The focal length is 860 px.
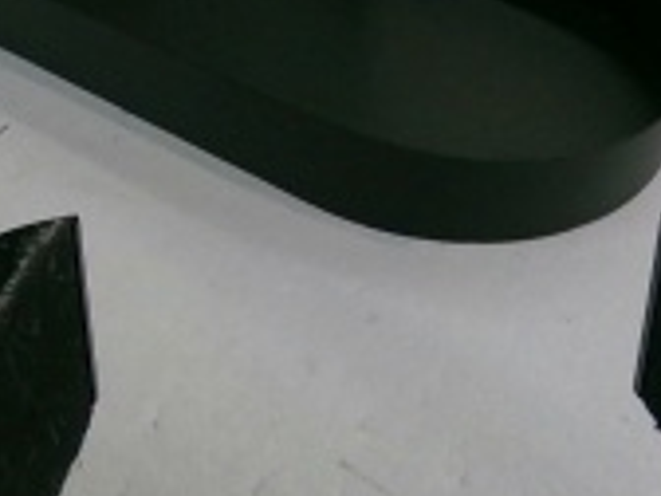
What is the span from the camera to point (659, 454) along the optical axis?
0.19m

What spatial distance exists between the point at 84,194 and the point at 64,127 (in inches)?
1.24

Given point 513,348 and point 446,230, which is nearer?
point 513,348

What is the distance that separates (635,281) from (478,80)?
0.09 metres

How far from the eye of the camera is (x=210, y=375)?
7.82 inches

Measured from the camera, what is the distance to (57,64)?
0.897 feet

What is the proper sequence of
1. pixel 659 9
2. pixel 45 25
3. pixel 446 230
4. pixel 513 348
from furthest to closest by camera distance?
pixel 659 9 > pixel 45 25 > pixel 446 230 > pixel 513 348

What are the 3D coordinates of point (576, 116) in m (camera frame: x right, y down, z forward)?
(0.078, -0.042, 0.280)

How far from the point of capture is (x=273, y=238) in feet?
0.76

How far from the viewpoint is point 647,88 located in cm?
28.8

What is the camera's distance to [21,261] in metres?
0.09

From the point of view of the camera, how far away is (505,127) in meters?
0.27

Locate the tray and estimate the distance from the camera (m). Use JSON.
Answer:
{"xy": [568, 163], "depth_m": 0.222}

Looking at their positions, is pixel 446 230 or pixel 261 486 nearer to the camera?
pixel 261 486

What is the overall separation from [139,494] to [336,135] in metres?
0.10

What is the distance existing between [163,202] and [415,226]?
0.07 metres

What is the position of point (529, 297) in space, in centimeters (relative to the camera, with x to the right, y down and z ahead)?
(5.1, 1.3, 22.3)

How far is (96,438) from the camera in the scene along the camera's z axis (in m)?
0.18
